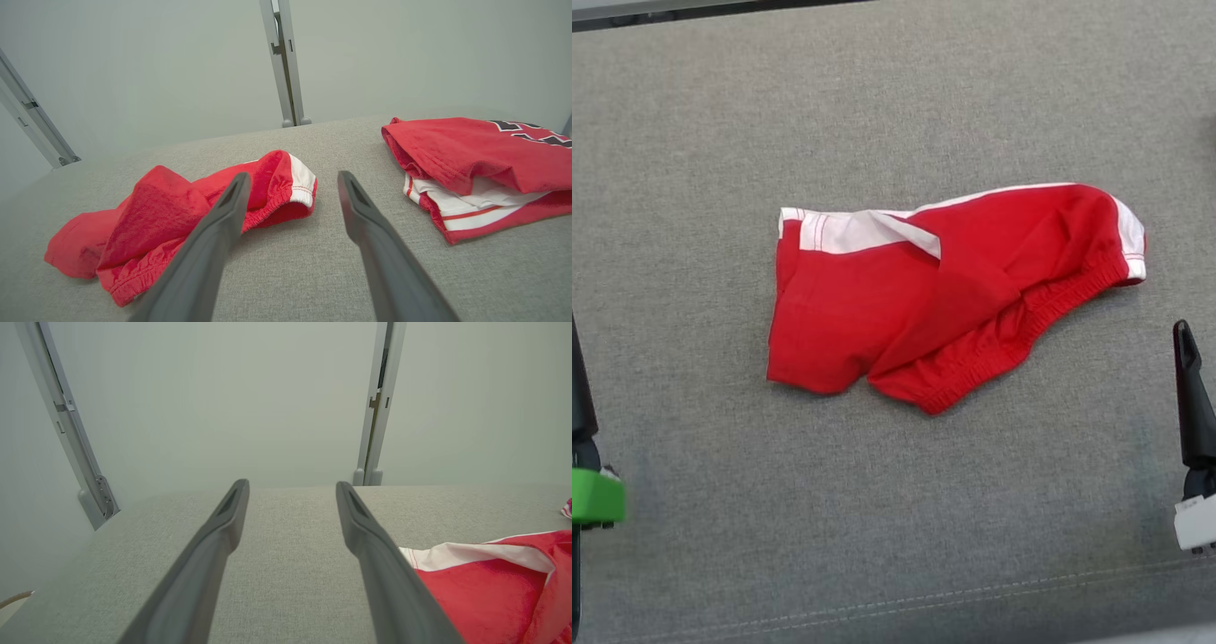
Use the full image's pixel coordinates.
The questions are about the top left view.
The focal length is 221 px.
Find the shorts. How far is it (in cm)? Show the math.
Position in the image: (178, 215)
Edge pixels: (63, 273), (298, 159)
Apparent size = √((298 - 63)² + (273 - 159)²) = 261 px
Physical size ≈ 26.2 cm
Depth = focal length × physical size / apparent size = 221 × 26.2 / 261 = 22.2 cm
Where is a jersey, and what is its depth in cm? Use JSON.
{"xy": [482, 156], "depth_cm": 19.3}
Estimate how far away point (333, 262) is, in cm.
19.5
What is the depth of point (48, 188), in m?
0.425
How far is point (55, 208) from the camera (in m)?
0.347
